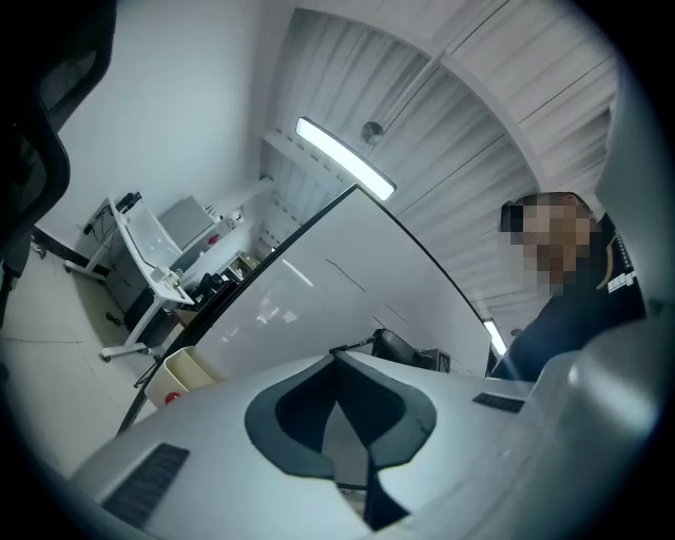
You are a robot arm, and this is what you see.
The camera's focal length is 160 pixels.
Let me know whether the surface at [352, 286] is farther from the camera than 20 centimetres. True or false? true
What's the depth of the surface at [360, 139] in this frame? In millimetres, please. I'd estimate 1551 millimetres.
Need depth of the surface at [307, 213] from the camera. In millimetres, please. Roughly 2887 millimetres.
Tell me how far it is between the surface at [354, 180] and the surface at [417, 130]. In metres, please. Roughly 0.994 metres.
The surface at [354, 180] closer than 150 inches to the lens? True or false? true
